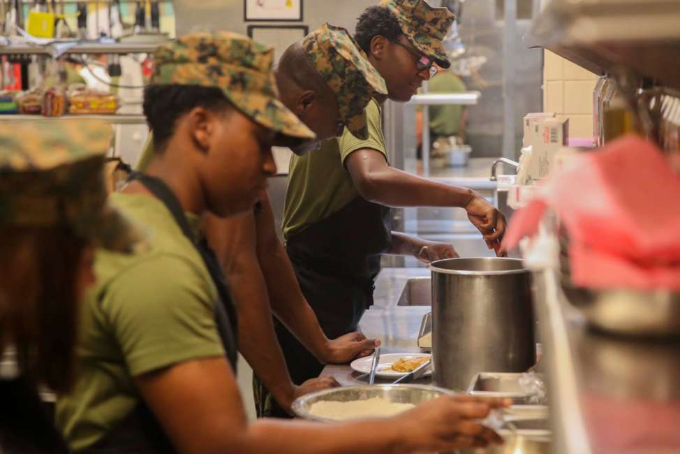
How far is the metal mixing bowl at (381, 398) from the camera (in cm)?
215.6
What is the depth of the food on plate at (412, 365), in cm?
257.8
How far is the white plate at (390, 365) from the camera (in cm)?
262.9
